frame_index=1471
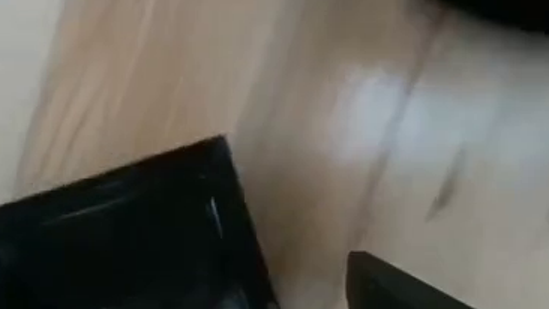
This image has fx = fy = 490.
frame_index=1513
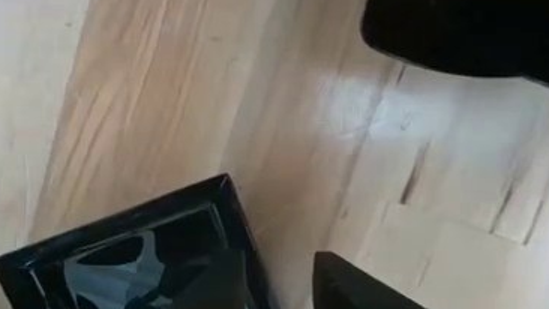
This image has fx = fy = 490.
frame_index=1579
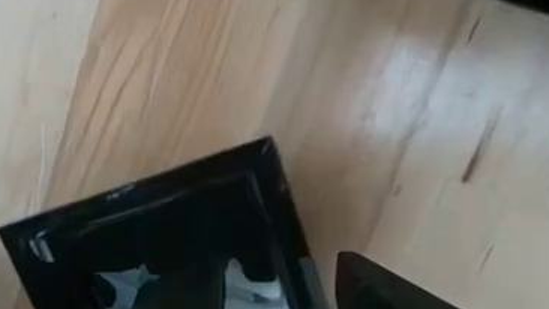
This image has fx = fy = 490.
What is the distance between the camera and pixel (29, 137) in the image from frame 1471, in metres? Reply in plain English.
Somewhere near 0.104 metres.
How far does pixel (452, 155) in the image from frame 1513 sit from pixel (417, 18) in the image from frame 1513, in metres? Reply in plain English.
I get 0.056 metres.
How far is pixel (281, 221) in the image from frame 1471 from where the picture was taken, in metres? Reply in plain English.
Depth: 0.111 metres.
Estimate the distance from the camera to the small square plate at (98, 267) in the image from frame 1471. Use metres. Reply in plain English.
About 0.105 metres from the camera.
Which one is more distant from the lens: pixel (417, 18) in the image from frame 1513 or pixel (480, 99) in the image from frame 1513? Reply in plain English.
I'd go with pixel (480, 99) in the image from frame 1513.
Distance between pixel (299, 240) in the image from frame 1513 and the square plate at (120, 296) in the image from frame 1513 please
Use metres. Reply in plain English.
0.050 metres
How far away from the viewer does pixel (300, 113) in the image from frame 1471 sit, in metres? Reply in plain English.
0.109 metres.
